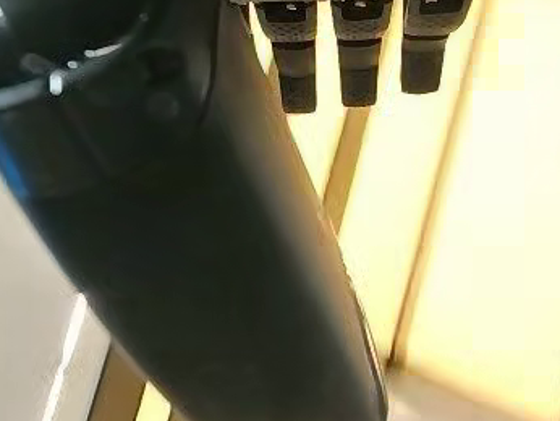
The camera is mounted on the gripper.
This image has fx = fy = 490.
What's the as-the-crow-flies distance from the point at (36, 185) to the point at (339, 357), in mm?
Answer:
~58 mm.
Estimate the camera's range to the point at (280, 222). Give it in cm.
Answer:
~7 cm.
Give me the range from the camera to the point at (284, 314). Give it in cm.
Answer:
~8 cm.
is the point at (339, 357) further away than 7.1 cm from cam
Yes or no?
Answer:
Yes.
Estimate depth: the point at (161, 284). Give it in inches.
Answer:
~3 in.
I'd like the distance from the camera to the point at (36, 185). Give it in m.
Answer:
~0.06 m.
